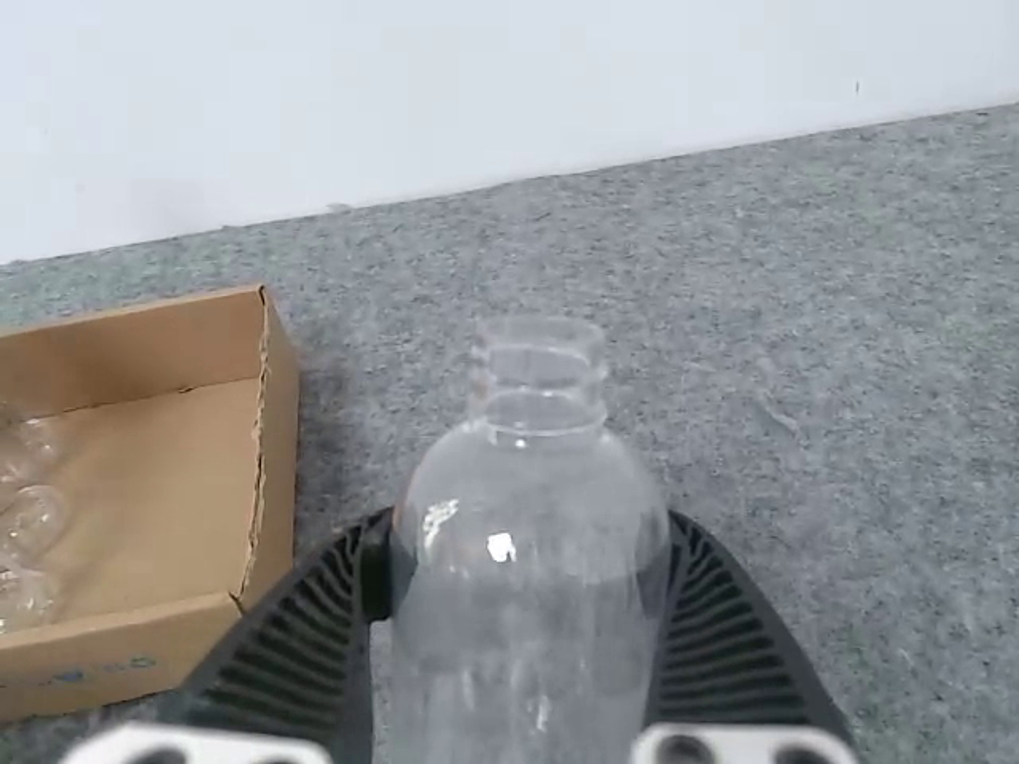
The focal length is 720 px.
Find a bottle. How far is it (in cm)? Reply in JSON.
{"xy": [529, 540], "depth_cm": 10.7}
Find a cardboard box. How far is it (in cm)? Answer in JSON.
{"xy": [167, 397], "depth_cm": 35.1}
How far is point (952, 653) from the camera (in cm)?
24.8
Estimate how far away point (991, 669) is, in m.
0.244
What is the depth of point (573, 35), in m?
0.408
